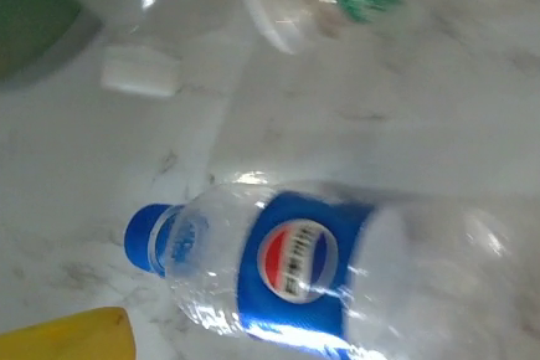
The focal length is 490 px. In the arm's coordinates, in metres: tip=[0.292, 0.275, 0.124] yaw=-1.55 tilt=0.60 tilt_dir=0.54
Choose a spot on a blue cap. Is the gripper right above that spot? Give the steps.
Blue cap: at (147, 234)
Spot straight below the gripper: (404, 282)
Offset right in the picture ≈ -0.112 m
Offset up in the picture ≈ 0.009 m
Picture right, in the arm's axes = (cos(yaw), sin(yaw)) = (cos(-1.55), sin(-1.55)) = (0.021, -1.000)
Picture up, in the arm's axes = (-sin(yaw), cos(yaw)) = (1.000, 0.021)
Move = offset right · picture right + offset up · picture up = -0.112 · (0.021, -1.000) + 0.009 · (1.000, 0.021) = (0.007, 0.112) m
Goal = tip + move = (0.292, 0.275) + (0.007, 0.112) = (0.299, 0.387) m
Length of the move = √(0.007² + 0.112²) = 0.112 m
Lined up (within 0.02 m)? 0.112 ≥ 0.02, so no
